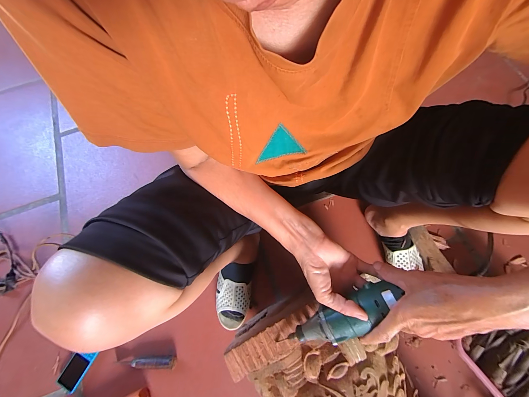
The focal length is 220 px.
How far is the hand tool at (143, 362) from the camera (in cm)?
53.2
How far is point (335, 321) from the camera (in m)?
0.301
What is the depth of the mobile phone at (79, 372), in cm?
53.8
